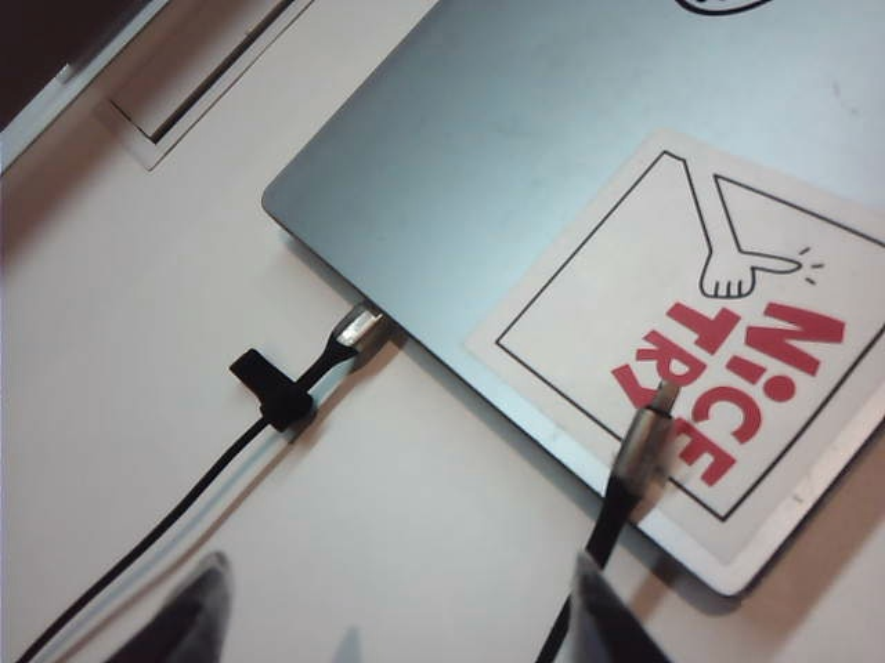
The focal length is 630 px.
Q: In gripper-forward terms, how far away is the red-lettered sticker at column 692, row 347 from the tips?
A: 0.072 m
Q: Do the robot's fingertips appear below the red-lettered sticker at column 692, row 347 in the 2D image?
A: yes
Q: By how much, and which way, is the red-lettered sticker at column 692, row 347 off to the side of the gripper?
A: right by 0.068 m
